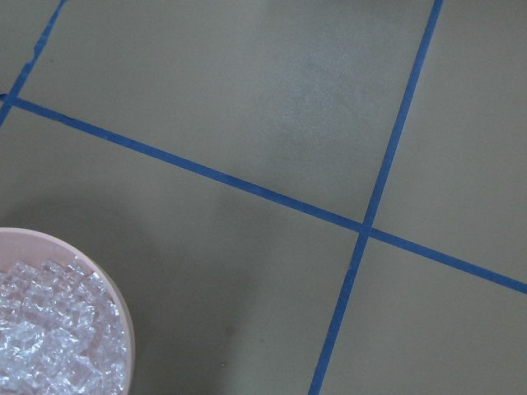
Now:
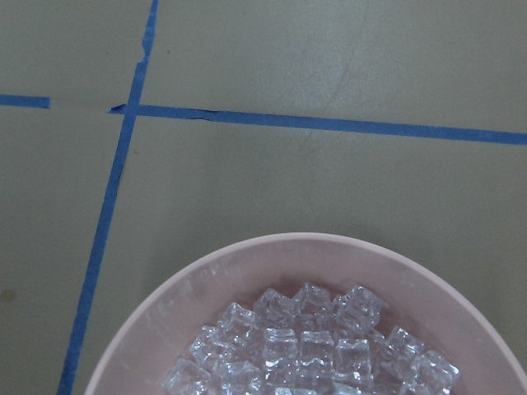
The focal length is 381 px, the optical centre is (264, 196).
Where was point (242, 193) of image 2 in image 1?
[70, 186]
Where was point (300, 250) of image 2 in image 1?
[46, 241]
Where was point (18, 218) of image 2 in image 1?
out of view
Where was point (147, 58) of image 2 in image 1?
[35, 61]
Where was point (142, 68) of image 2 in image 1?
[28, 69]
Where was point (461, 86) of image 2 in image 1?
[257, 148]
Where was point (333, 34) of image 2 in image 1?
[181, 81]
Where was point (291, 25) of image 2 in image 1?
[151, 65]
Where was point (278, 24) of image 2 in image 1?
[142, 61]
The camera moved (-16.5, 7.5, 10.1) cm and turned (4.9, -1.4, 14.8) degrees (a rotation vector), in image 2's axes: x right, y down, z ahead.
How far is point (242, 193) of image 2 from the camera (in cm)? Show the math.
Same point in image 1: (70, 186)
Lens distortion: small
With the camera's turn undone = (70, 186) rotated by (-4.9, 1.4, -14.8) degrees = (88, 267)
Parallax in x = 88 - 242 = -154 px
Pixels from centre = 88 - 264 = -176 px
Depth = (focal length * move right - pixels from centre * move ahead) / parallax = (381 * (-16.5) - (-176) * 10.1) / (-154) = (-6286.5 - (-1777.6)) / (-154) = -4508.9 / (-154) = 29.3 cm
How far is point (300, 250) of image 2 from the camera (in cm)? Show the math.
Same point in image 1: (46, 241)
Lens distortion: small
With the camera's turn undone = (46, 241) rotated by (-4.9, 1.4, -14.8) degrees = (77, 327)
Parallax in x = 77 - 300 = -223 px
Pixels from centre = 77 - 264 = -187 px
Depth = (focal length * move right - pixels from centre * move ahead) / parallax = (381 * (-16.5) - (-187) * 10.1) / (-223) = (-6286.5 - (-1888.7)) / (-223) = -4397.8 / (-223) = 19.7 cm
